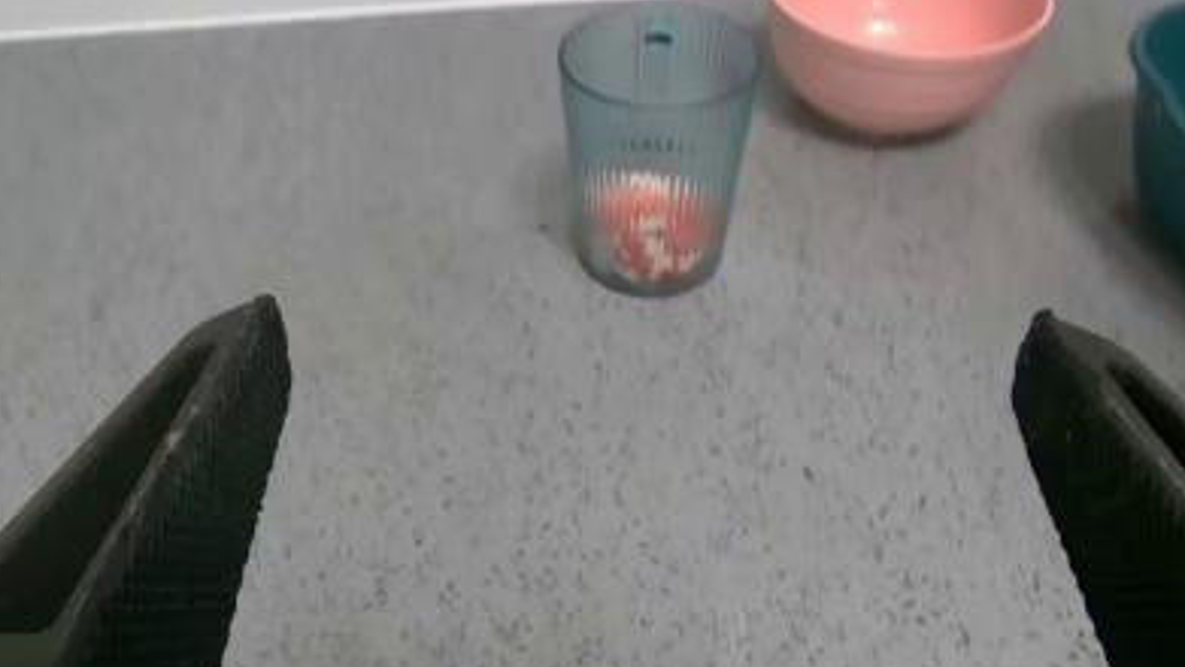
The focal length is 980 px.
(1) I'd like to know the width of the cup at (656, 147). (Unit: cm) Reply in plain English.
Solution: Roughly 7.5 centimetres.
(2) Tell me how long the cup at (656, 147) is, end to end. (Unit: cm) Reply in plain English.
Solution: It measures roughly 13.0 centimetres.
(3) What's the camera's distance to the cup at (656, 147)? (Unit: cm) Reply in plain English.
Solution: Roughly 40.3 centimetres from the viewpoint.
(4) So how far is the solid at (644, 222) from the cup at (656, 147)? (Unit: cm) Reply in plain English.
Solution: Best guess: 4.0 centimetres.
